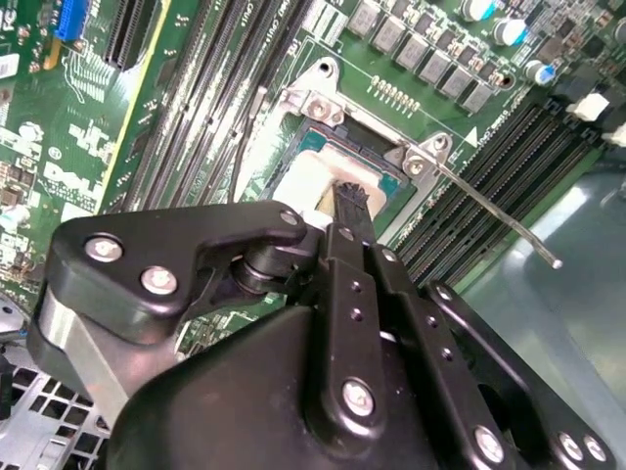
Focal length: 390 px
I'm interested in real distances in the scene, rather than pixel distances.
Question: Length of the straight line joining the spot at column 336, row 397 and the spot at column 487, row 222?
Answer: 143 mm

Question: How far off is the spot at column 556, row 178 from the spot at column 397, row 325?
Answer: 115 mm

Question: For this image, determine the depth of the spot at column 600, row 354.
Answer: 132 mm

Question: In this picture, how far from the camera is the spot at column 362, row 148?
Answer: 159 mm

